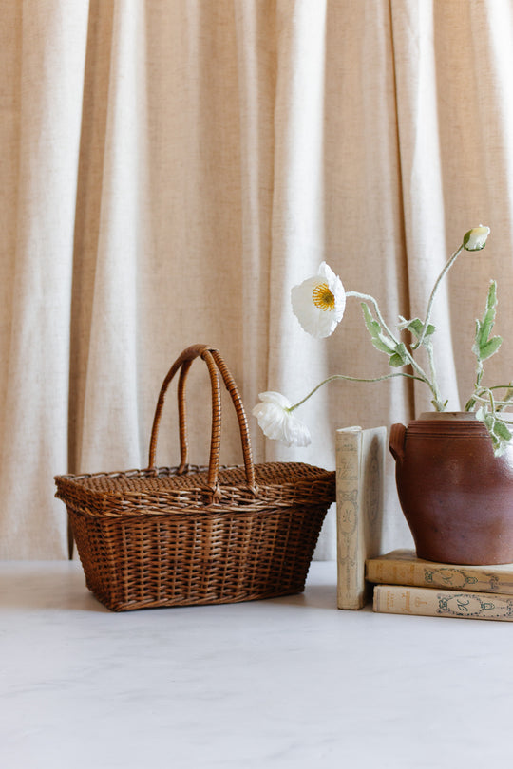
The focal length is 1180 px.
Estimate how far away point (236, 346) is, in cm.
155.3
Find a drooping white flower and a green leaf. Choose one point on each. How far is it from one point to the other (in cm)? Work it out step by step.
Drooping white flower: at (319, 302), depth ≈ 122.0 cm
Green leaf: at (485, 328), depth ≈ 119.7 cm
Gap across the image ≈ 17.0 cm
Depth gap = 122.0 - 119.7 = 2.3 cm
Total distance = sqrt(gap across the image^2 + depth gap^2) = sqrt(17.0^2 + 2.3^2) = 17.2 cm
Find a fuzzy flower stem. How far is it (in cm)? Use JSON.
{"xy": [351, 380], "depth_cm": 135.4}
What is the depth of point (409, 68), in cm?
144.0
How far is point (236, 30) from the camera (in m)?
1.540
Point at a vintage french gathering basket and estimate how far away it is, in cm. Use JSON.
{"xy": [198, 517], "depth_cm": 118.9}
